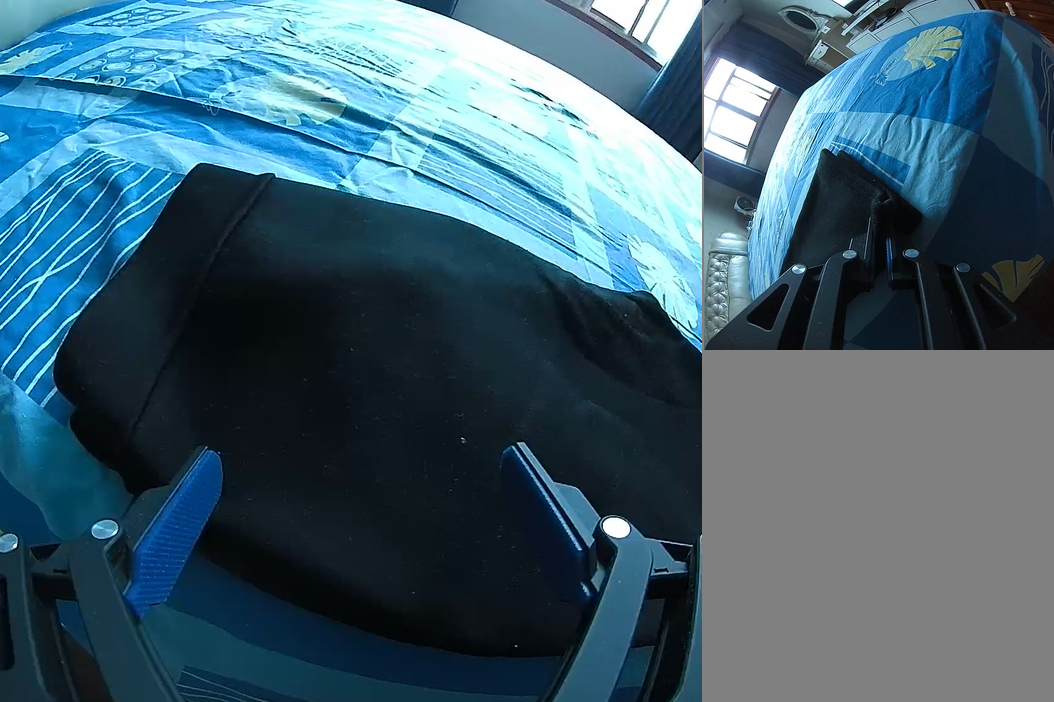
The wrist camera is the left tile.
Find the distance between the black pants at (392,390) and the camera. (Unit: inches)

5.5

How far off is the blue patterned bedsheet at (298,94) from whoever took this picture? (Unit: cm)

32.0

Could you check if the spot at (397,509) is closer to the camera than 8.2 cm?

No

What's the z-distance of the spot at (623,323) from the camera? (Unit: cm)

21.0

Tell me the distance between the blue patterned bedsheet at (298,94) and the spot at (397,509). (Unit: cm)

37.0

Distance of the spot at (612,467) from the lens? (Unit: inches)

5.9

